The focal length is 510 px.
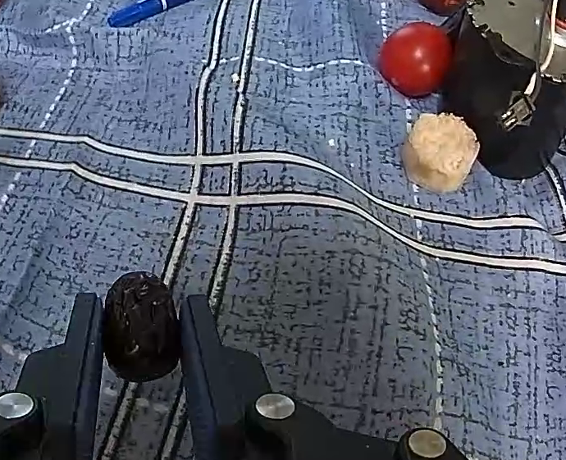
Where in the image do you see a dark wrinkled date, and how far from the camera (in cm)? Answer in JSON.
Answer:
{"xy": [139, 336], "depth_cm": 11.7}

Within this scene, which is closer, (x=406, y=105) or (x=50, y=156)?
(x=50, y=156)

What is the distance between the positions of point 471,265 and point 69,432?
138 millimetres

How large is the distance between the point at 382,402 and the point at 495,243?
74mm

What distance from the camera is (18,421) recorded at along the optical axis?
68 millimetres

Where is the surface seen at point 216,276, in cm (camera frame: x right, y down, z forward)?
(-2.0, 1.5, 15.7)

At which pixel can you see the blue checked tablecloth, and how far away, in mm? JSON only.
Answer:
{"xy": [306, 267], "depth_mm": 155}

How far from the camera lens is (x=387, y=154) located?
19.0 cm

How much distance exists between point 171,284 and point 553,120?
145 millimetres

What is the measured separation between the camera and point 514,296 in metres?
0.161

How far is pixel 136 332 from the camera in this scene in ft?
0.383

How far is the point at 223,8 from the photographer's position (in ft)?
0.768

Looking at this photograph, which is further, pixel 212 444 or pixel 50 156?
pixel 50 156

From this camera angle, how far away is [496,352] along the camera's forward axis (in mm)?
150

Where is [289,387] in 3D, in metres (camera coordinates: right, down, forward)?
(0.004, 0.044, 0.138)

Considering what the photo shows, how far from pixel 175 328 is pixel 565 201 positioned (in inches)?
6.12

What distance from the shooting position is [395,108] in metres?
0.199

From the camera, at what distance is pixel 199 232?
16.4cm

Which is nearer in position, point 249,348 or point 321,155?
point 249,348
